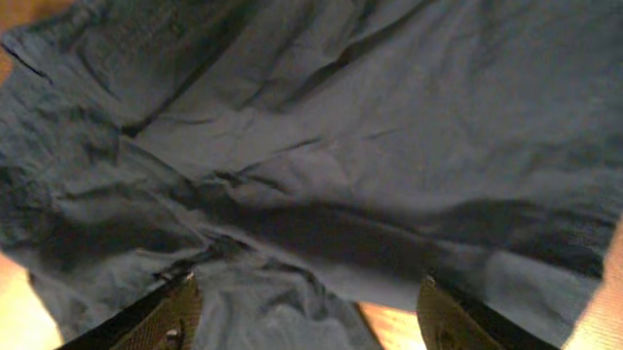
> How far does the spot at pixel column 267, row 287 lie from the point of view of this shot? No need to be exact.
27 centimeters
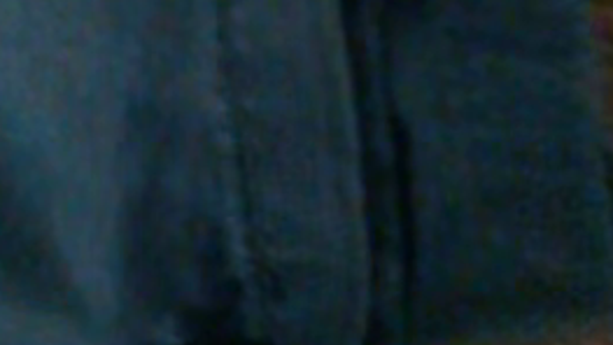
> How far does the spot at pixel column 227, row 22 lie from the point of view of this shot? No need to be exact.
9 centimeters
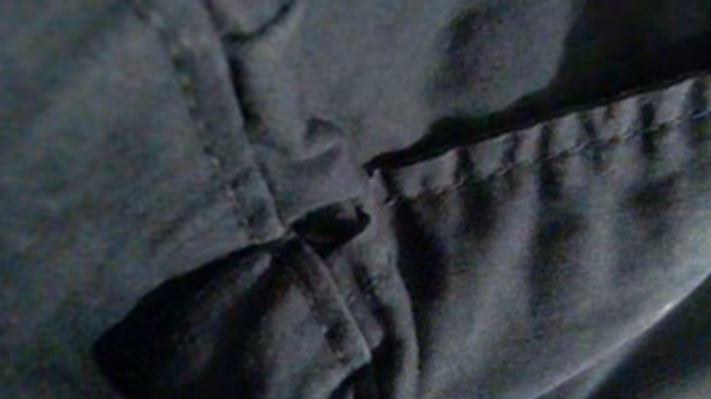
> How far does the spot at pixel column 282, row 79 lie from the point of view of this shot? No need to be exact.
10 centimeters
